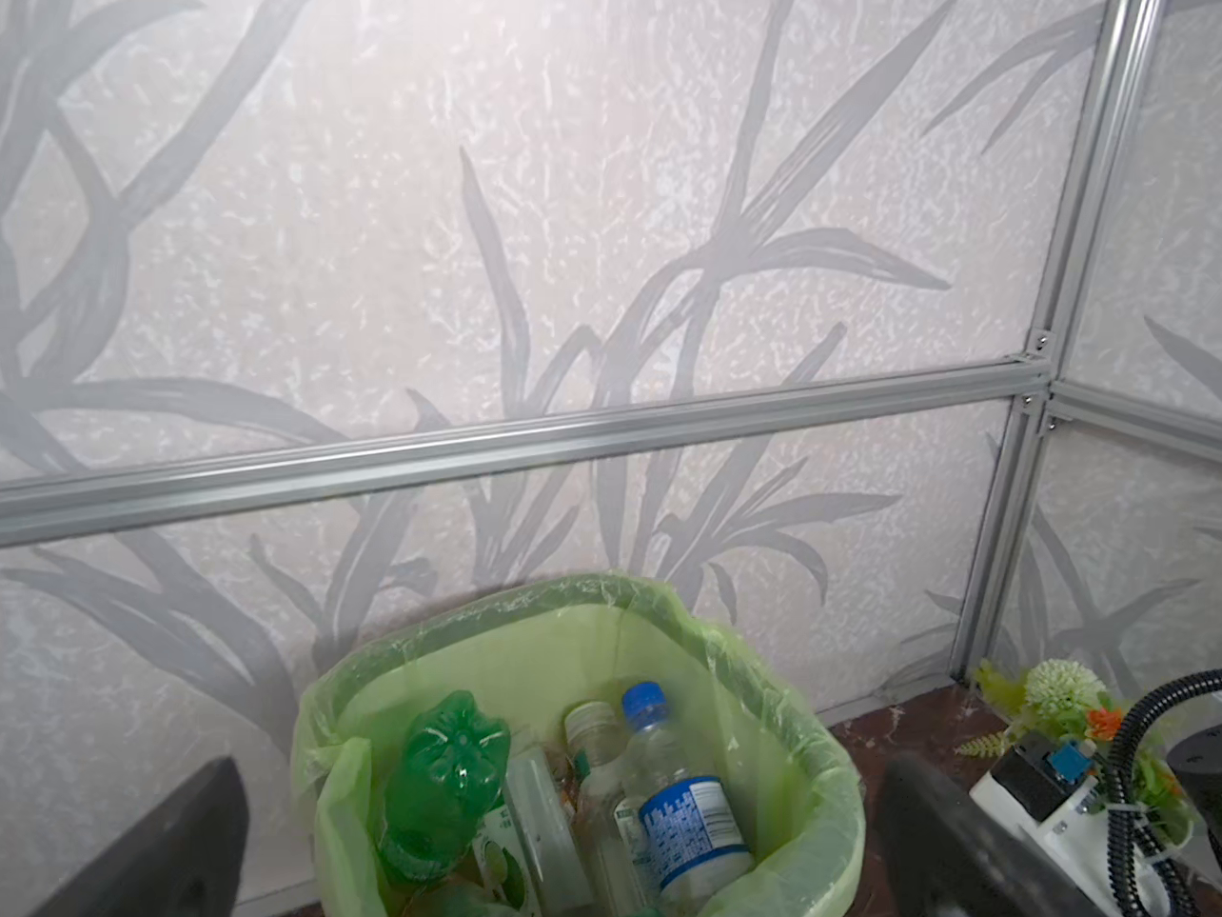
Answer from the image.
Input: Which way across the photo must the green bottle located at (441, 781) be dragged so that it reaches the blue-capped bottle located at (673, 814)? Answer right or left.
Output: Right.
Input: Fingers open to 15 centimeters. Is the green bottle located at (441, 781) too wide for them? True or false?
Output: False.
